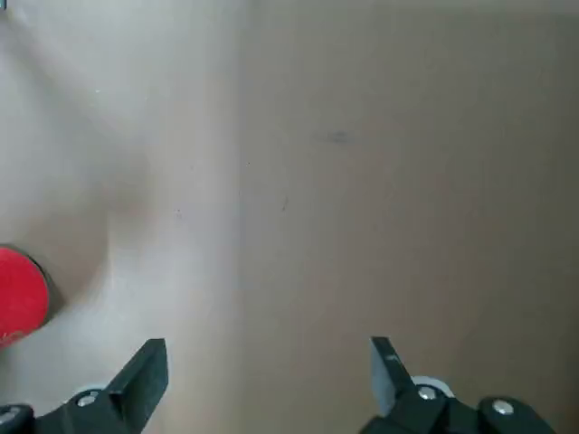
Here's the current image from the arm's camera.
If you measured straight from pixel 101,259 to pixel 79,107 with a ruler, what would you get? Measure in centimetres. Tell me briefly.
~28.1 centimetres
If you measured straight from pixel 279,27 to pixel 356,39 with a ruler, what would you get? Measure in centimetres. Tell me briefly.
~13.3 centimetres
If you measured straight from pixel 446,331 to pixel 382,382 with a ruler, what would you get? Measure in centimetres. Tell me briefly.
~60.4 centimetres
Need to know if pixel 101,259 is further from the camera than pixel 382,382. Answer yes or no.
yes
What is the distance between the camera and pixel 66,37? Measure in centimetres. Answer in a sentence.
It's 60.7 centimetres away.
